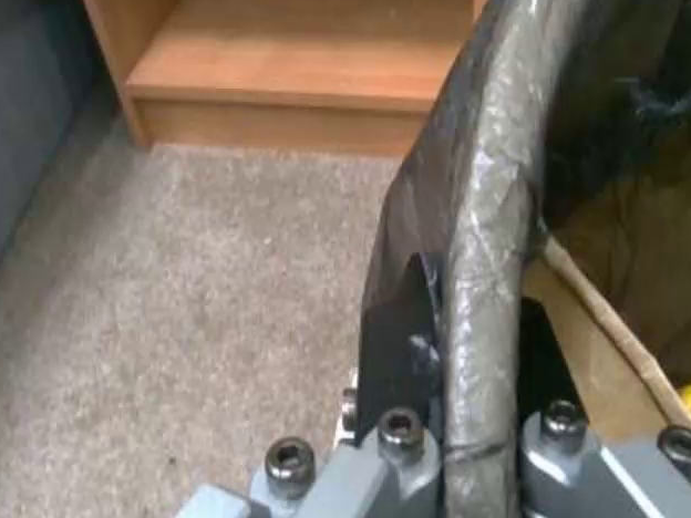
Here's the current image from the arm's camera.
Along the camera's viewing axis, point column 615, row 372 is 15 centimetres out.
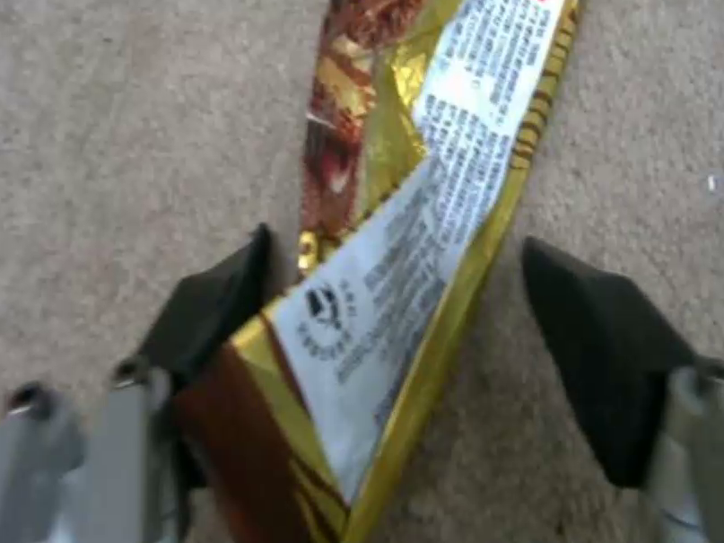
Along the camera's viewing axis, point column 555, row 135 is 16 centimetres out.
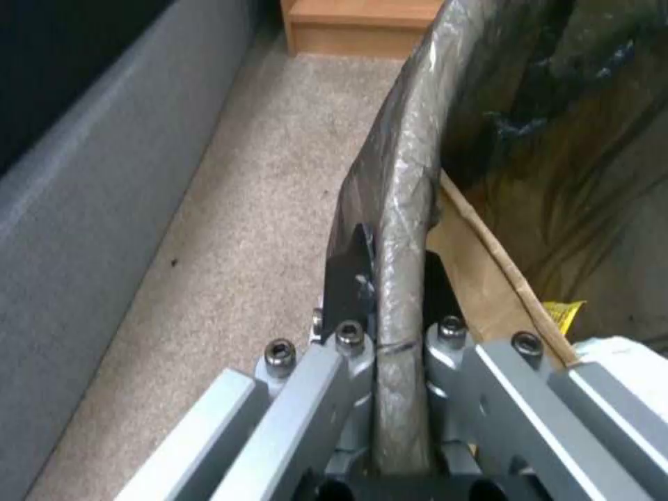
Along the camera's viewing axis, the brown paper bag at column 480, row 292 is 16 centimetres out.
